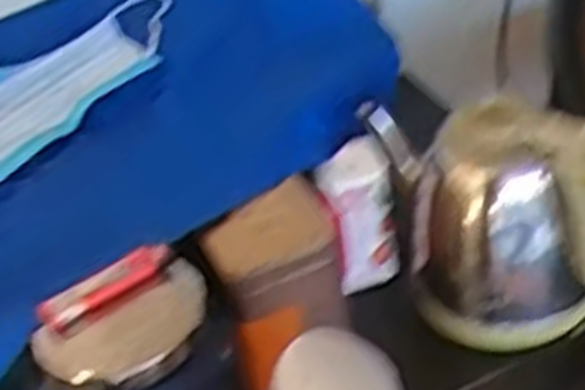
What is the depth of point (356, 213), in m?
0.757
